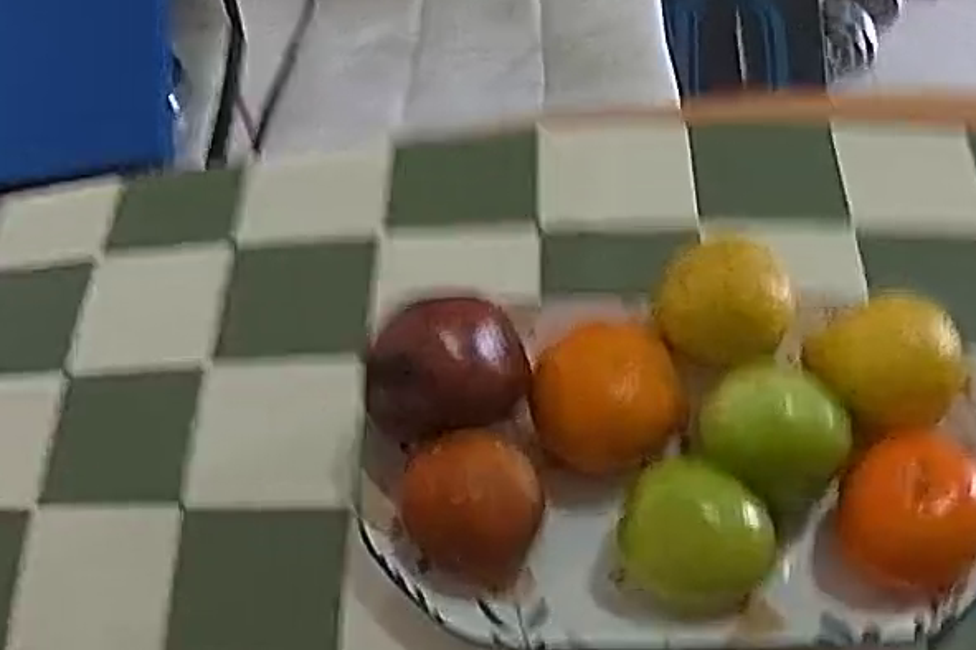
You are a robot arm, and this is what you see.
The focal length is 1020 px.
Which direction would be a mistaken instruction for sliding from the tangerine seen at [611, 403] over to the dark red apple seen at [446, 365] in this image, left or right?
right
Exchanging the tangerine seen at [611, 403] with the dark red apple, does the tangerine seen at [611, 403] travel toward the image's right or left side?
left
